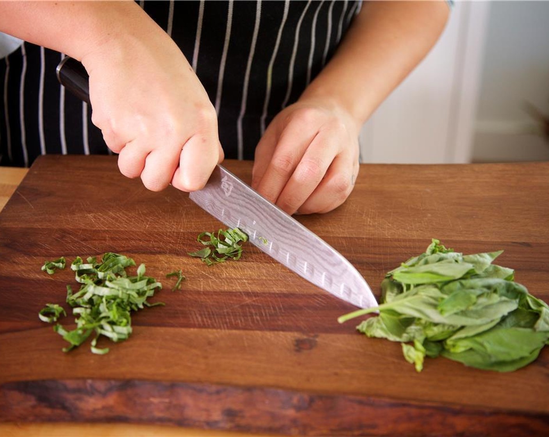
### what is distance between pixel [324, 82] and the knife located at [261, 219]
0.190 meters

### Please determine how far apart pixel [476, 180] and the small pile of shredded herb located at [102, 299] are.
It comes to 0.359 meters.

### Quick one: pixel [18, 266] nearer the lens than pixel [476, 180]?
yes

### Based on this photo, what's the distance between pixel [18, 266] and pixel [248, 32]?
0.300 meters or so.

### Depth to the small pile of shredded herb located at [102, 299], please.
0.669 meters from the camera.

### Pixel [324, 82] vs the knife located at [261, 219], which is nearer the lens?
Going with the knife located at [261, 219].

